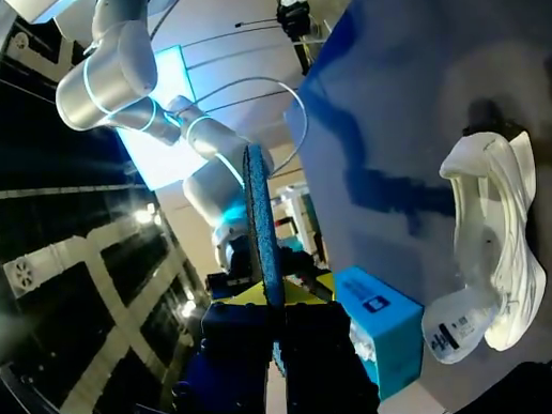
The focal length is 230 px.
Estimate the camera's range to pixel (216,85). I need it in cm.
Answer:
Around 192.9 centimetres.
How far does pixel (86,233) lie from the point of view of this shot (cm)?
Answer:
330.6 centimetres from the camera.
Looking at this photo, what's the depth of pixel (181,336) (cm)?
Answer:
It's about 533.4 centimetres away.
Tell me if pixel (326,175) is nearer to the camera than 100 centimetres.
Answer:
Yep.
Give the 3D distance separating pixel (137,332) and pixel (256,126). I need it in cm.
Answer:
They're about 493.9 centimetres apart.
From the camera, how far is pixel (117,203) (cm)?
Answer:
Looks like 450.1 centimetres.
